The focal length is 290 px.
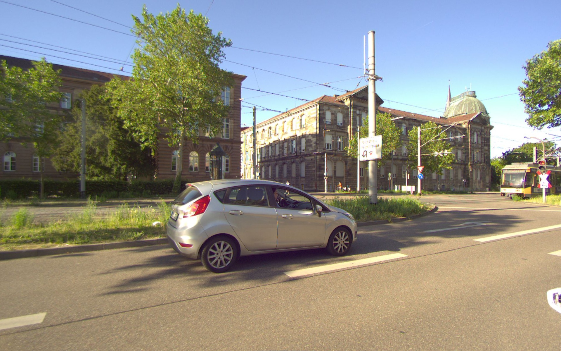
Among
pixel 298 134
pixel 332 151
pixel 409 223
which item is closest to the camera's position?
pixel 409 223

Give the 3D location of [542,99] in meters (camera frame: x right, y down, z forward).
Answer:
(22.91, -6.59, 25.38)

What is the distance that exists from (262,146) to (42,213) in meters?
60.6

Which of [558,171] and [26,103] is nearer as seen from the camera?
[26,103]

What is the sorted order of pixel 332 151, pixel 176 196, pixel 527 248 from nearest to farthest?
1. pixel 176 196
2. pixel 527 248
3. pixel 332 151

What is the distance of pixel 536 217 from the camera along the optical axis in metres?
12.3

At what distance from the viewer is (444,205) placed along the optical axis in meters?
16.4

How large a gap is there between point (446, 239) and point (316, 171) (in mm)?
43477

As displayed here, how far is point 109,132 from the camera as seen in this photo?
32.6 m

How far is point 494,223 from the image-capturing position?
33.6 feet

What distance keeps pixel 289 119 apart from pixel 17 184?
44.2 metres

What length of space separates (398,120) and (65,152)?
58949 millimetres

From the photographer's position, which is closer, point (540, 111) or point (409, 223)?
point (409, 223)

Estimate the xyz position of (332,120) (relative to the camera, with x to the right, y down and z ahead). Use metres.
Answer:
(9.13, -9.91, 52.26)

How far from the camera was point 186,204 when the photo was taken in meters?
4.39

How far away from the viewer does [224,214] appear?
15.1ft

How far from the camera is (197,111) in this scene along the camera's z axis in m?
28.4

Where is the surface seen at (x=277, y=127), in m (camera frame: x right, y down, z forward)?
(-1.18, -10.80, 64.02)

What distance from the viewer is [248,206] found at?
192 inches

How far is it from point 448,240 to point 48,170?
5213cm

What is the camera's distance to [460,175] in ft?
240

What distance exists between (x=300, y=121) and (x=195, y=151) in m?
23.6

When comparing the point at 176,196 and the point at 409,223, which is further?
the point at 409,223
